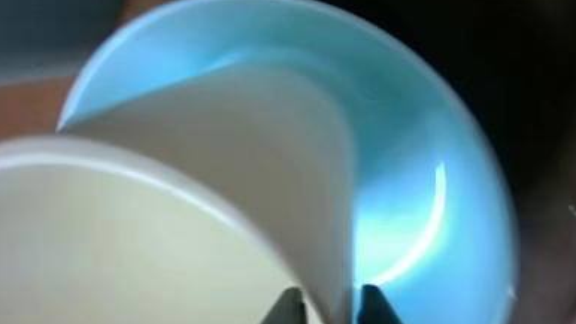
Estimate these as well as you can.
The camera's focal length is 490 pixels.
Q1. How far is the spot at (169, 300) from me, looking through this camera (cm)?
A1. Roughly 12.1 cm from the viewpoint.

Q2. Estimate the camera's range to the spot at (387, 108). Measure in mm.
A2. Estimated at 142 mm.

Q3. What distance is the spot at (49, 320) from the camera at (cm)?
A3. Close to 11.0 cm.

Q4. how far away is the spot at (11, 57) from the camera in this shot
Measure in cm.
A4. The spot at (11, 57) sits about 14.4 cm away.

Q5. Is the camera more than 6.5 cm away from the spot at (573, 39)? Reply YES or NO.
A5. YES

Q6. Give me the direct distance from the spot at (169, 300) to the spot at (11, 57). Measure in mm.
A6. Around 84 mm, point to point.

